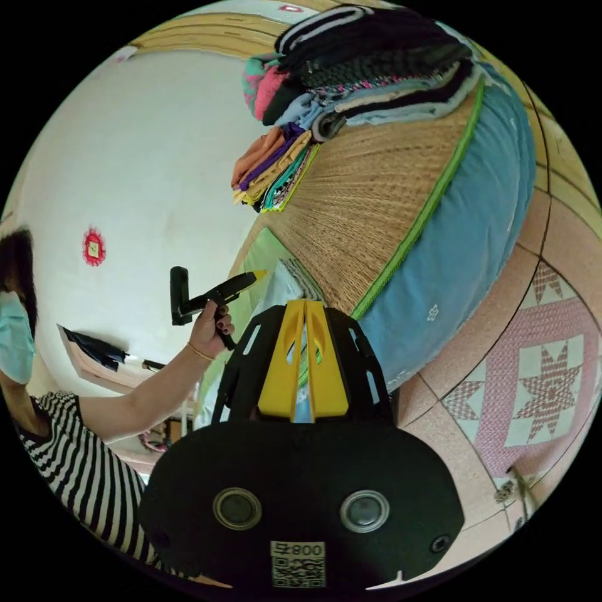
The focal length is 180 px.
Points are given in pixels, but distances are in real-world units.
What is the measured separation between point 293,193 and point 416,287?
68.8 cm

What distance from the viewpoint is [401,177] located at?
23.1 centimetres

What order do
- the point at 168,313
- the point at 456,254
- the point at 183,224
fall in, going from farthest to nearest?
1. the point at 168,313
2. the point at 183,224
3. the point at 456,254

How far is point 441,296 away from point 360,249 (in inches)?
5.94

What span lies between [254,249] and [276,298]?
0.540 meters

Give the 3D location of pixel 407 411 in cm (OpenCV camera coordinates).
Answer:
(49.4, 49.6, 67.2)

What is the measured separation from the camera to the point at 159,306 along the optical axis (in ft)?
4.199

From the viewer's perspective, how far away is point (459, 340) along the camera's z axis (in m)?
0.573

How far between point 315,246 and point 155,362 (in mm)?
2355

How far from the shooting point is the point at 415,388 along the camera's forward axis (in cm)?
68.3

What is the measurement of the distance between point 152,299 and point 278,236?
137.1cm

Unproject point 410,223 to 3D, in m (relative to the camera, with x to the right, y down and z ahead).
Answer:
(0.149, -0.116, 0.205)

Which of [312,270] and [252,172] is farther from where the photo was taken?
[252,172]

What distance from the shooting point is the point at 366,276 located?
0.249 metres

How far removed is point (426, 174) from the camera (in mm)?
188

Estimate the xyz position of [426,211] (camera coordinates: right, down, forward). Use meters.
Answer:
(0.166, -0.129, 0.185)

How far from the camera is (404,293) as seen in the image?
22.3cm

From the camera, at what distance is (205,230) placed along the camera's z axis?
1077mm

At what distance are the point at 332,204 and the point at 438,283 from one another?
31.0 cm

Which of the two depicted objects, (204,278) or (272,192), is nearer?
(272,192)

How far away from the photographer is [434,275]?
8.21 inches

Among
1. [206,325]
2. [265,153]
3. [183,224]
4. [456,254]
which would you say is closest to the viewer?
[456,254]
